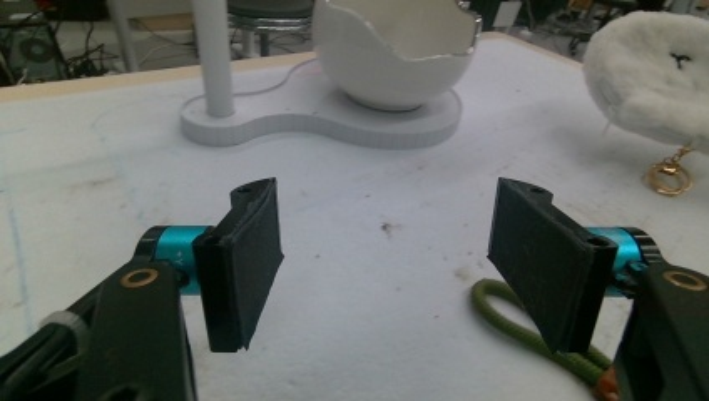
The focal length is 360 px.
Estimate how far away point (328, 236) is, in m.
0.208
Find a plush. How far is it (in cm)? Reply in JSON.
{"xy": [646, 59], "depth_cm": 29.1}
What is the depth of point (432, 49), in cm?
32.6
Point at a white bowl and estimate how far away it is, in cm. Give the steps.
Location: (405, 65)
Edges: (318, 55), (470, 55)
Size in the image = 470 - 318 = 152 px
Physical size ≈ 11.6 cm
Distance = focal length × physical size / size in the image = 360 × 11.6 / 152 = 27.5 cm
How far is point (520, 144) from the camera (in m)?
0.336
